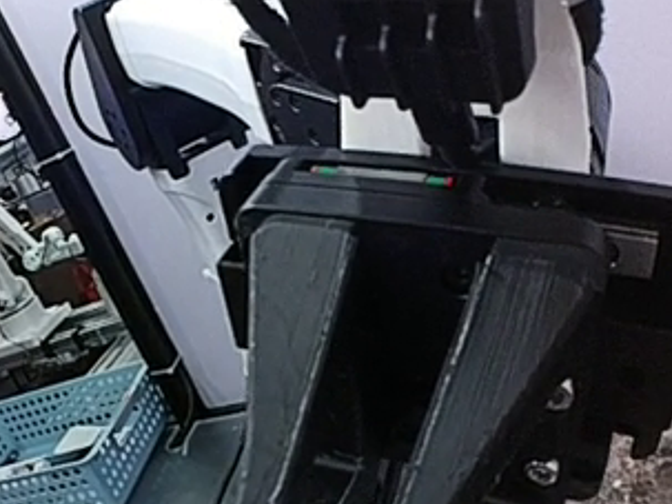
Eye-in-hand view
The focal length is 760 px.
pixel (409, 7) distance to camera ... 10 cm
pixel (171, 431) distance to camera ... 89 cm
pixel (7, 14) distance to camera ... 75 cm
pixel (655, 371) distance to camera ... 14 cm
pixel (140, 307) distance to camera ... 86 cm
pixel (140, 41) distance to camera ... 40 cm
